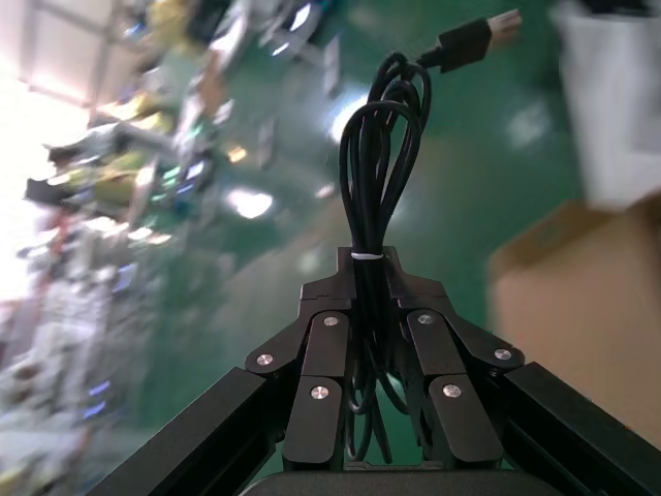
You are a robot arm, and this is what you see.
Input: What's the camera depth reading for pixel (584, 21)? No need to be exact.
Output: 63 cm
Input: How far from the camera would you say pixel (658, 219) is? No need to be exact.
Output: 45 cm
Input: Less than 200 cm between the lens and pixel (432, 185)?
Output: yep
